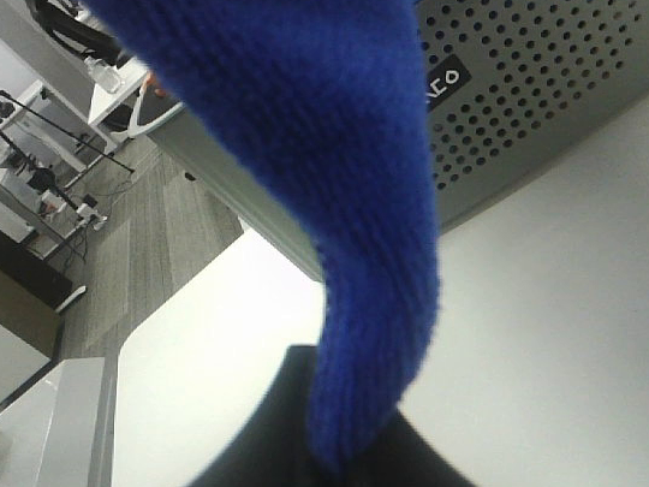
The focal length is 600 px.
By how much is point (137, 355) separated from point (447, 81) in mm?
429

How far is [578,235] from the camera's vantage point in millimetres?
356

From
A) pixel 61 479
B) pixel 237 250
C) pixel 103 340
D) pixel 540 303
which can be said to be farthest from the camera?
pixel 103 340

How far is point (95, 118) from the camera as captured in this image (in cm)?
178.2

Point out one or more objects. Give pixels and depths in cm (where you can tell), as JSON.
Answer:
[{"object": "towel", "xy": [332, 167]}, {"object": "basket", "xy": [548, 71], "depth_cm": 36.4}]

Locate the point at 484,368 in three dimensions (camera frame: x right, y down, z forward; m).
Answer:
(0.089, 0.070, 0.339)

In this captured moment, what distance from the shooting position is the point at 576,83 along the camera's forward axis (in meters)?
0.372

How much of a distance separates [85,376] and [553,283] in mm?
1148

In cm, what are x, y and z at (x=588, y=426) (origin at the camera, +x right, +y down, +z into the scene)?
(12.2, 8.4, 28.4)

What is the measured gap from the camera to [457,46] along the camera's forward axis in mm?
346

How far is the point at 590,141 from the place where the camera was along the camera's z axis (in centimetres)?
39.8

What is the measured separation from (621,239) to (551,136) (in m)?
0.091

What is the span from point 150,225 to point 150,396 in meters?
2.410

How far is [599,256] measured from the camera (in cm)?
33.7

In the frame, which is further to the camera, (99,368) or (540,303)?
(99,368)

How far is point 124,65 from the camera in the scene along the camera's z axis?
202.4cm

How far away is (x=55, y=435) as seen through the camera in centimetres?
114.5

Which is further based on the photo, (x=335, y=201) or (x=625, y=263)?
(x=625, y=263)
